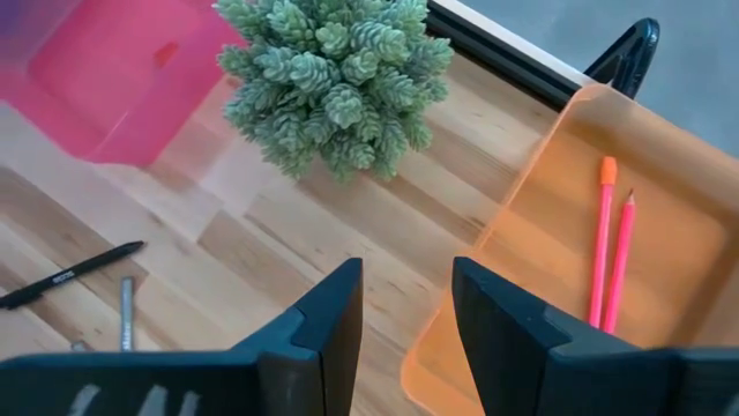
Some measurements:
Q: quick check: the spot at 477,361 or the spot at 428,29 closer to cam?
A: the spot at 477,361
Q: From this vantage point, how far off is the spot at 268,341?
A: ~6 cm
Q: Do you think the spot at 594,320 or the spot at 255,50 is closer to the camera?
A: the spot at 255,50
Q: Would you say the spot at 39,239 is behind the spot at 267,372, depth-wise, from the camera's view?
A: yes
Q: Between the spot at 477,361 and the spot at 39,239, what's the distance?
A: ~42 cm
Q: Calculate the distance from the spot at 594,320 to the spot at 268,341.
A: ~31 cm
